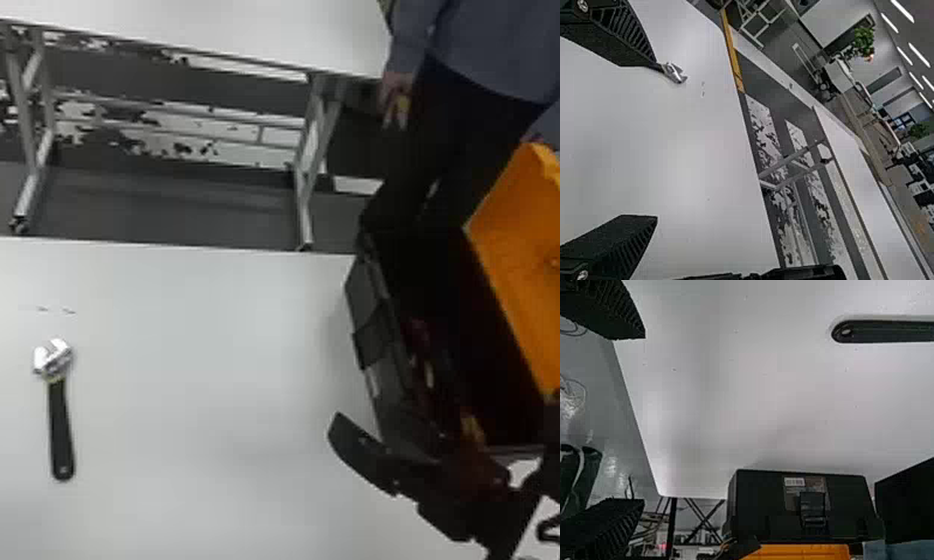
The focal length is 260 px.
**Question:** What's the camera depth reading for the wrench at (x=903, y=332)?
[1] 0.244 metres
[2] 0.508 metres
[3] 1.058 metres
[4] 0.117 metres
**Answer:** [1]

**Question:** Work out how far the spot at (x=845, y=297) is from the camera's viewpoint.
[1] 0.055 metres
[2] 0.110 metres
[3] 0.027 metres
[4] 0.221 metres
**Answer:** [4]

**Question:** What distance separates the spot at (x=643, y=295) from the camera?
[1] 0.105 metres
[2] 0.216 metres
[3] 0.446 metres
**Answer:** [2]

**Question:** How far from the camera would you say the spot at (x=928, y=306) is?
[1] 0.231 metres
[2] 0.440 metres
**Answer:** [1]

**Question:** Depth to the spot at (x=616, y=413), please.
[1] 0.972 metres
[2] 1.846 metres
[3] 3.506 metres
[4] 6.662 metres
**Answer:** [2]

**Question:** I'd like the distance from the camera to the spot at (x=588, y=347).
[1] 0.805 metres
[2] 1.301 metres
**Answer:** [2]

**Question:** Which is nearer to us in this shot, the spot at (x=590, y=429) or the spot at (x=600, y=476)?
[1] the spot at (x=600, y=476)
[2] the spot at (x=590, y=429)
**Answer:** [2]

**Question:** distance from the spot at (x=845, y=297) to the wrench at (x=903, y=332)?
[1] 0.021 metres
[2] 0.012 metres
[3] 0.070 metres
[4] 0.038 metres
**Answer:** [3]

